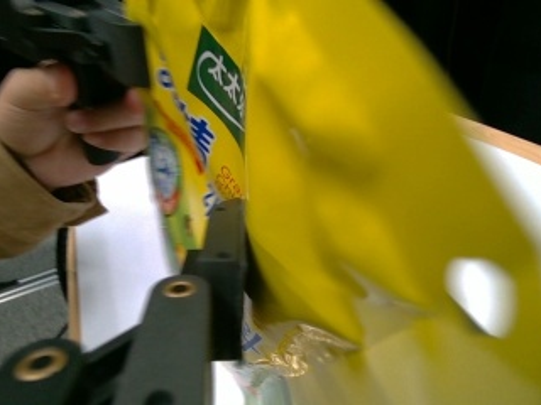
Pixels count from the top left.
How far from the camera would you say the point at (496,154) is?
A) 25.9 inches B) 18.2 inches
B) 18.2 inches

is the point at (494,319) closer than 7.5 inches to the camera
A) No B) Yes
A) No

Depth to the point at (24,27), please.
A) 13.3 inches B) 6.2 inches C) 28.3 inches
B) 6.2 inches

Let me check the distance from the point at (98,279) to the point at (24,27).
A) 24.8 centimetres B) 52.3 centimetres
A) 24.8 centimetres

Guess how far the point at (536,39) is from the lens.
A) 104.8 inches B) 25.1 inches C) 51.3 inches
C) 51.3 inches

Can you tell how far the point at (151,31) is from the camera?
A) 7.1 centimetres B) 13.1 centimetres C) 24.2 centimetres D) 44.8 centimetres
B) 13.1 centimetres

